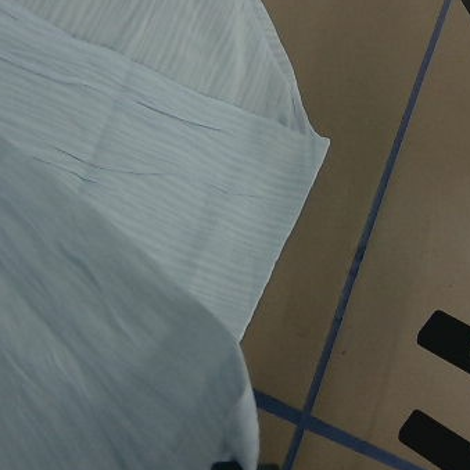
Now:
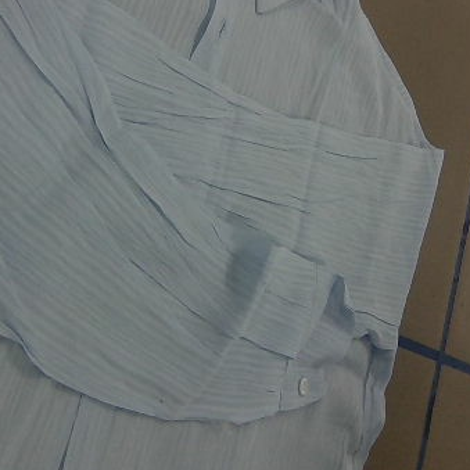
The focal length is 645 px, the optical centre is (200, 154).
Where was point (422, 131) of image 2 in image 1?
[305, 115]
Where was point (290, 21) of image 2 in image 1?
out of view
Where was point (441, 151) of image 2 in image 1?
[326, 141]
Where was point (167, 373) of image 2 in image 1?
out of view
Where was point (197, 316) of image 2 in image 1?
out of view
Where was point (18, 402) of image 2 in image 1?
out of view
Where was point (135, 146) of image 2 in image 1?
out of view
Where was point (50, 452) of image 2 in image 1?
out of view
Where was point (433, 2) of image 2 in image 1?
out of view
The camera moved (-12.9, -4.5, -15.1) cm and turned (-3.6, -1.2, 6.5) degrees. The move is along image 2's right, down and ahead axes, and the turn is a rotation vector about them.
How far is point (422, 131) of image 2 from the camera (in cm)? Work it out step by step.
Same point in image 1: (305, 115)
Lens distortion: small
With the camera's turn undone = (305, 115) rotated by (3.6, 1.2, -6.5) degrees = (312, 61)
Disparity in x = 312 - 422 = -110 px
Pixels from centre = 312 - 200 = 112 px
Depth = (focal length * move right - pixels from centre * move ahead) / disparity = (645 * (-12.9) - 112 * (-15.1)) / (-110) = (-8320.5 - (-1691.2)) / (-110) = -6629.3 / (-110) = 60.3 cm
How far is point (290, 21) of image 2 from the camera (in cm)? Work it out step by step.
Same point in image 1: out of view, so can't triangulate
Estimated depth ~ 47.6 cm
